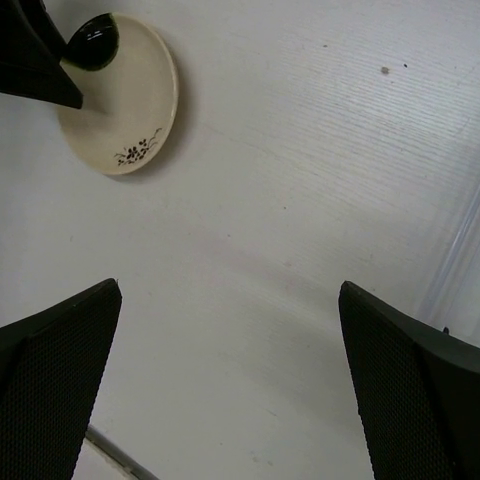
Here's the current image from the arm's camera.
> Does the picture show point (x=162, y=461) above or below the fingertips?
below
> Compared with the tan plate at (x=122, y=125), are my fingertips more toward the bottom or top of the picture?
bottom
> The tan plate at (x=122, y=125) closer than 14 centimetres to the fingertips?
no
